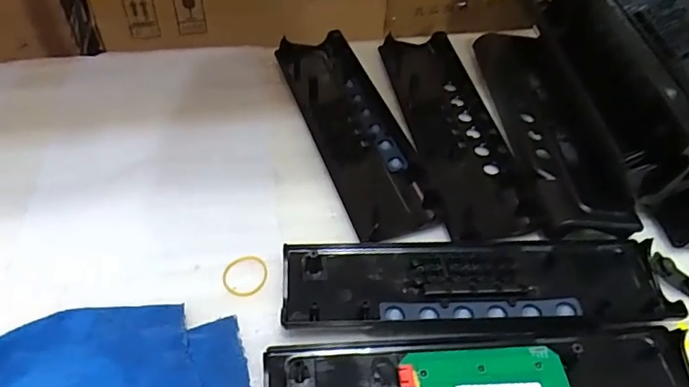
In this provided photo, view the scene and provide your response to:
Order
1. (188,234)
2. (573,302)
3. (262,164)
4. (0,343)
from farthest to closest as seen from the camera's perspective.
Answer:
(262,164)
(188,234)
(573,302)
(0,343)

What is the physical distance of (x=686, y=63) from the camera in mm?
391

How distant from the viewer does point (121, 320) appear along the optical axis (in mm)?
318

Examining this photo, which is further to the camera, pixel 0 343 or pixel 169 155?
pixel 169 155

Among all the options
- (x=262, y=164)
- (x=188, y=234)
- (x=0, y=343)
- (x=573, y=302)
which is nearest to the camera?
(x=0, y=343)

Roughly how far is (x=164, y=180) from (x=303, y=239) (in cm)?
12.0

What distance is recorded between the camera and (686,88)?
38.2 centimetres

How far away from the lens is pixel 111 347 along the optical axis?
30.9 cm

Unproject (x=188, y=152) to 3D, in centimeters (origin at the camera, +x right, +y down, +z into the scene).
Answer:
(-12.6, -3.3, 43.2)

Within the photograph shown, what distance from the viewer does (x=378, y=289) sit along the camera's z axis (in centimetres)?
35.1

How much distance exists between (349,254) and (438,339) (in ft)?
0.269

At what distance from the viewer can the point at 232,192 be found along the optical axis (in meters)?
0.406

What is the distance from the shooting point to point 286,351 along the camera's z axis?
0.319 m

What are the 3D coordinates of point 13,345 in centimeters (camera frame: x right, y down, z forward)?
(-18.5, 8.5, 30.0)

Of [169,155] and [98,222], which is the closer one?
[98,222]

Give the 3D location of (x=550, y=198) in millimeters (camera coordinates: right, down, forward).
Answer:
(149, 3, 389)

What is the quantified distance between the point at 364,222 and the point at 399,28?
84.8cm

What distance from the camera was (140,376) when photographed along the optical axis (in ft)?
0.988

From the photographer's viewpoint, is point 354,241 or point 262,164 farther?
point 262,164

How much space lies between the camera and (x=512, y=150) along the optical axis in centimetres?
42.5

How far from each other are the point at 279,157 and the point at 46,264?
181 mm

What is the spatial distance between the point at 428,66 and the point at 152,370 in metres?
0.363

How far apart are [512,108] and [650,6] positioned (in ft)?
0.449
